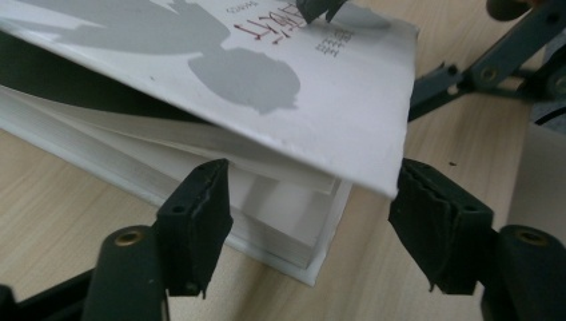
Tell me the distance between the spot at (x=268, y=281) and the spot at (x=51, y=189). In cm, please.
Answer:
12.3
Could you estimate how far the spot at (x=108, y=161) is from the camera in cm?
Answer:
15.4
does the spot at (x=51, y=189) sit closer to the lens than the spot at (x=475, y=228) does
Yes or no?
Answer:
No.
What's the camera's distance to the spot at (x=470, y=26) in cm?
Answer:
23.2
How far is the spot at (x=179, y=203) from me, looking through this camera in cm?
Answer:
6.7
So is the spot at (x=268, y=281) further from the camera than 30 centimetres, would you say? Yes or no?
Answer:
No.
